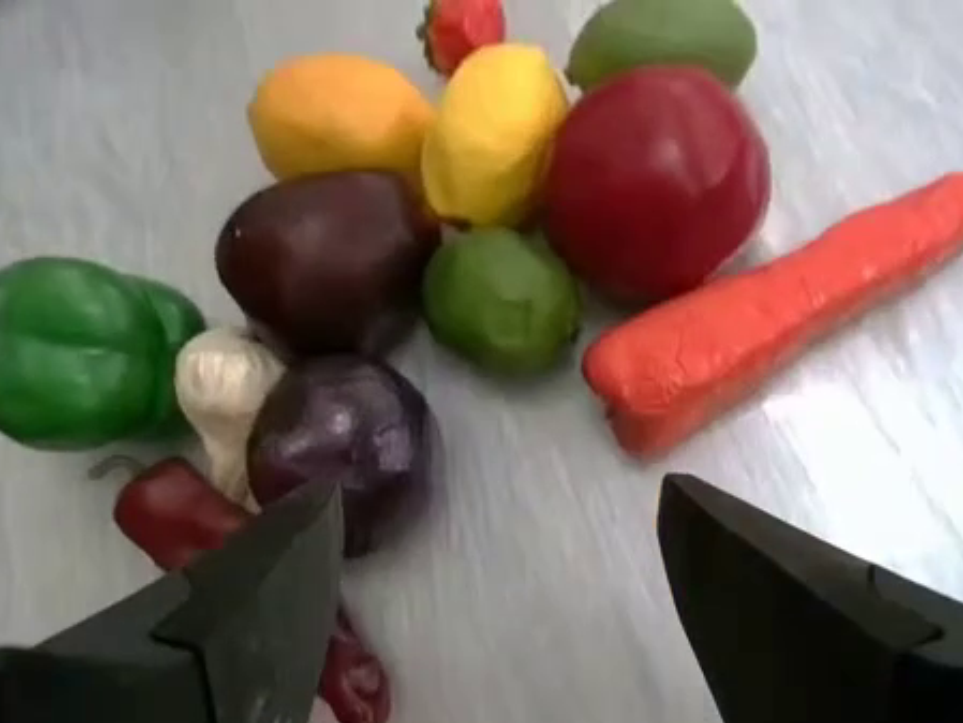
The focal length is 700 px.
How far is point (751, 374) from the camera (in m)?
0.197
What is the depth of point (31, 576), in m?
0.306
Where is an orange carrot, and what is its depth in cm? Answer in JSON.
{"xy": [683, 361], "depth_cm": 19.4}
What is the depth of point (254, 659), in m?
0.071
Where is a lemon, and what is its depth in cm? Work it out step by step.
Position in the image: (502, 108)
Endpoints: (460, 219), (524, 46)
Span in pixels = sqrt((524 - 460)^2 + (219 - 46)^2) = 184 px
Actual span: about 6.4 cm
Depth = focal length * actual span / span in pixels = 700 * 6.4 / 184 = 24.3 cm
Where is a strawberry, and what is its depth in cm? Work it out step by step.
Position in the image: (445, 39)
Endpoints: (419, 37), (502, 37)
Span in pixels = 502 - 419 = 83 px
Actual span: about 3.4 cm
Depth = focal length * actual span / span in pixels = 700 * 3.4 / 83 = 28.7 cm
